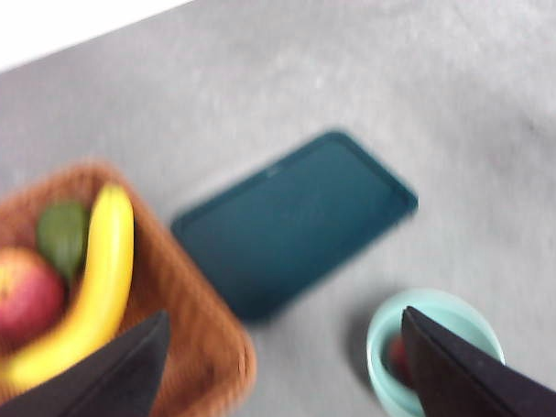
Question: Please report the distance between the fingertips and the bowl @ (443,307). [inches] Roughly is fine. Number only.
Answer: 13

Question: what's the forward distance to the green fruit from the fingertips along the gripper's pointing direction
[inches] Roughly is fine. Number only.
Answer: 10

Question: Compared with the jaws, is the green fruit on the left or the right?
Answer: left

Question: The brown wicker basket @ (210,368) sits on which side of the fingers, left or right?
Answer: left

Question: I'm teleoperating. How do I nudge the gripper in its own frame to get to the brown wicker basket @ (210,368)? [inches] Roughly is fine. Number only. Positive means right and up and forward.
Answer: [-3, -7, 8]

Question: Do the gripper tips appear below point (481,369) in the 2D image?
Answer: no

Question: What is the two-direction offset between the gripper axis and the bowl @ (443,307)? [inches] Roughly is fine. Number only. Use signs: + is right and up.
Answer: [6, -6]

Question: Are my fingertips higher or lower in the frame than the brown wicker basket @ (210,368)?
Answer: higher

